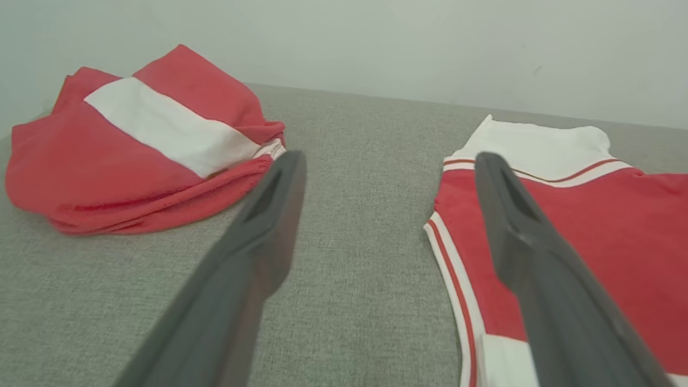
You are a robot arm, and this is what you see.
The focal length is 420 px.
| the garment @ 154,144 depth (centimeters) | 27.7 |
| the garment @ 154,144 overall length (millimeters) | 177 |
